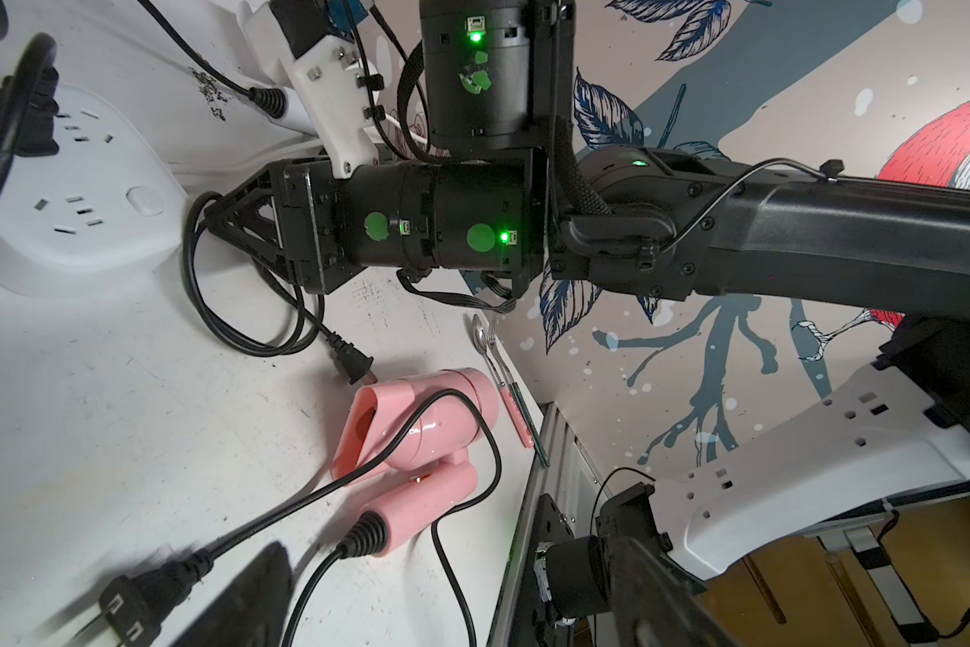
[request] If you listed the objects in the order a Hebrew reader scans a line, which comes first, the pink blow dryer at column 433, row 447 or the black plug at column 137, row 602?
[reply] the pink blow dryer
[request] Using column numbers that increase to the right, is the column of the pink blow dryer at column 433, row 447 the smaller number compared with the power strip at column 84, row 224?
[reply] no
[request] Using a camera frame where z increases straight out from the lens, is the z value of the black plug at column 137, row 602 larger than that of the pink blow dryer at column 433, row 447?
[reply] no
[request] If the image were mistakenly rotated 180 degrees, which side of centre would the power strip at column 84, row 224 land on, right or left?
[reply] right
[request] If you index the photo as a matrix with rows counted from the top, does the black plug at column 137, row 602 sit in a later row than the pink blow dryer at column 433, row 447?
[reply] yes
[request] For someone standing in front of the camera and facing it, is the black plug at column 137, row 602 to their right or left?
[reply] right
